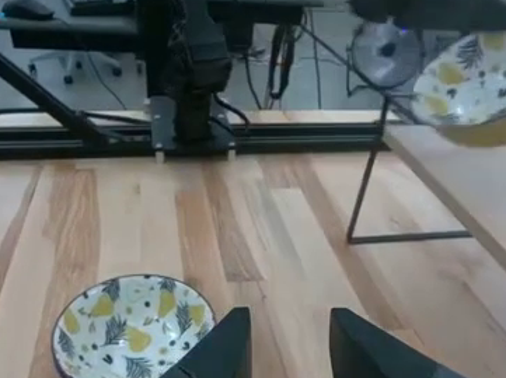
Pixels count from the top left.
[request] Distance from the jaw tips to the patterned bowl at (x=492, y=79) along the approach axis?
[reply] I'd say 282 millimeters.
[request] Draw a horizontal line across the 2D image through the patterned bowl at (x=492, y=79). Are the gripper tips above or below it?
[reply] The gripper tips appear below the patterned bowl at (x=492, y=79) in the 2D image.
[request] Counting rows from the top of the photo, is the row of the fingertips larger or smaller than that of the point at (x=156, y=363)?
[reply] The row number is smaller for the fingertips.
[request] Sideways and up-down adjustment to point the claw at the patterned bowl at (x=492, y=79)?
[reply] It needs 181 millimeters to the right and 53 millimeters up.
